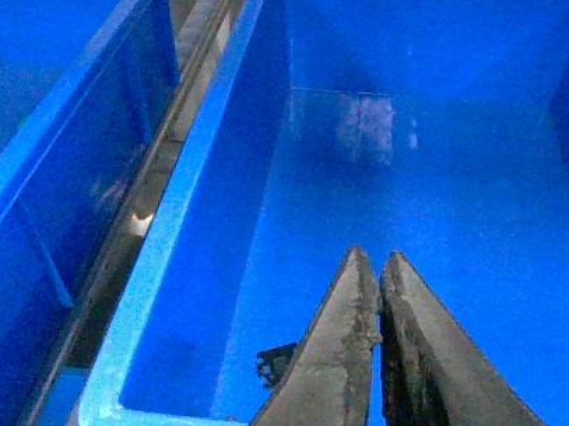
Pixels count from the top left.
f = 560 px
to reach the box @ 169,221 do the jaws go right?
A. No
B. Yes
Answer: A
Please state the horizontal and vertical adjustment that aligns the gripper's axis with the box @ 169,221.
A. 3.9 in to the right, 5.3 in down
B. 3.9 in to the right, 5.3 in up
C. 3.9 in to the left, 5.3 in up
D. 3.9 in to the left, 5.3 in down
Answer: D
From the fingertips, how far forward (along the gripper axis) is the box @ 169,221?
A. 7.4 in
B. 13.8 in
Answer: A
